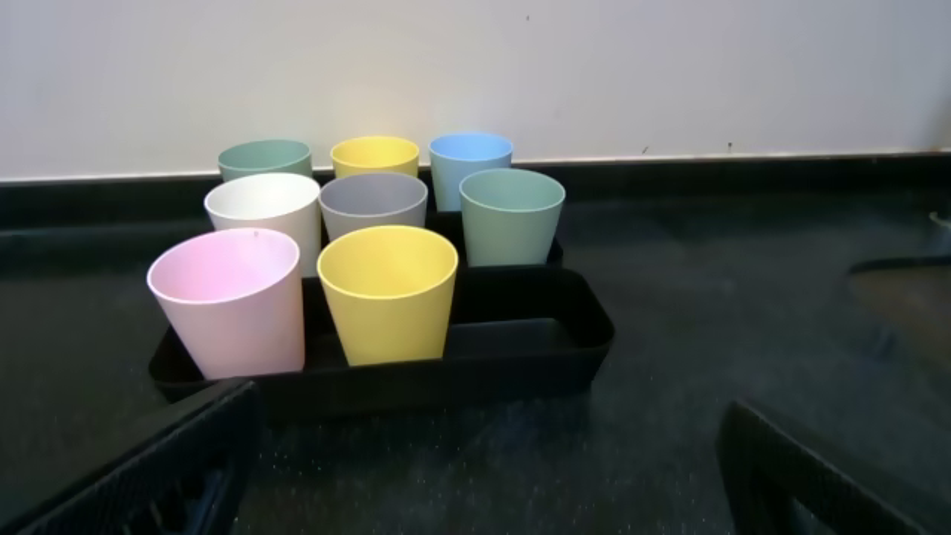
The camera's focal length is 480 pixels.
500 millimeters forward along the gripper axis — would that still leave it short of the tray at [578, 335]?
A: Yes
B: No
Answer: B: No
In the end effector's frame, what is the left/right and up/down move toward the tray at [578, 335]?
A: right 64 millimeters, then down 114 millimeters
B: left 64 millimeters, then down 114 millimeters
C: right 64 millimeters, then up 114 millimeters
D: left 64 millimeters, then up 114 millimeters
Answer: A: right 64 millimeters, then down 114 millimeters
